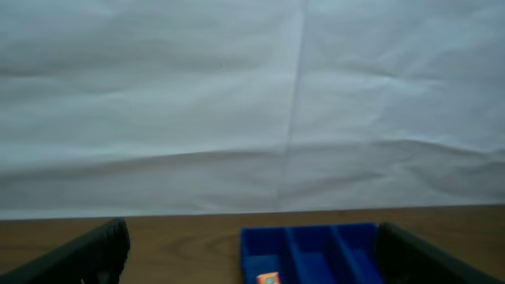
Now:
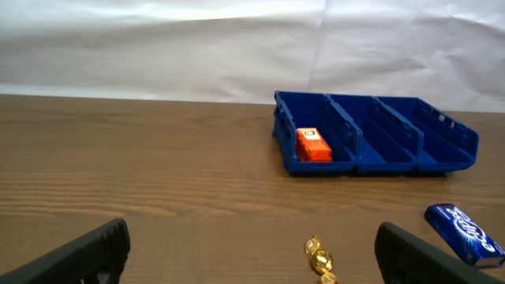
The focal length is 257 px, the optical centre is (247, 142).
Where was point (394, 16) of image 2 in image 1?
[352, 141]
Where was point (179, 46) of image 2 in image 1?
[154, 174]
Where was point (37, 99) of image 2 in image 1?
[17, 223]
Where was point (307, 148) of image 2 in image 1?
out of view
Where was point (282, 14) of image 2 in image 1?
[249, 146]
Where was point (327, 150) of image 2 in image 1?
out of view
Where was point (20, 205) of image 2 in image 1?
out of view
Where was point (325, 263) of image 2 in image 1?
out of view
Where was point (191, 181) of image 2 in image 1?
out of view
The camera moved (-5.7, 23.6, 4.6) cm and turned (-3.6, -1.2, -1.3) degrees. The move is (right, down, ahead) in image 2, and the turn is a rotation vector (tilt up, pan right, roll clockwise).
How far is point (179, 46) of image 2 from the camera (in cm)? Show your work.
Same point in image 1: (154, 174)
Lens distortion: small
With the camera's turn undone = (154, 174) rotated by (3.6, 1.2, 1.3) degrees = (160, 156)
Parallax in y = 156 - 46 = 110 px
Pixels from centre = 156 - 142 = 14 px
Depth = (focal length × move down - pixels from centre × move ahead) / parallax = (257 × 23.6 - 14 × 4.6) / 110 = (6065.2 - 64.4) / 110 = 6000.8 / 110 = 54.6 cm
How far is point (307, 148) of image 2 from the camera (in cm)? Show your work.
Same point in image 1: out of view, so can't triangulate
Estimated depth ≈ 39.0 cm
